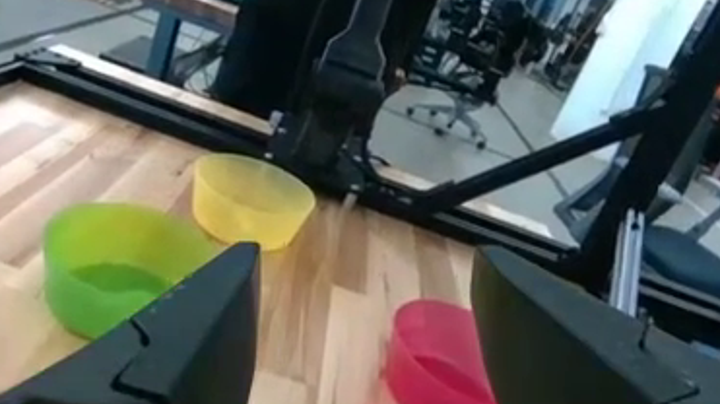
How much more must the gripper move forward for its fingers to be level with the green bowl located at <125, 249>, in inches? Reply in plain English.
Answer:
In the pointing direction, the distance still to close between the jaws and the green bowl located at <125, 249> is 13.0 inches.
Where's the green bowl located at <125, 249> relative to the claw, left or right? Reply in plain English.
Answer:
For alignment with the green bowl located at <125, 249>, the direction of travel is left.
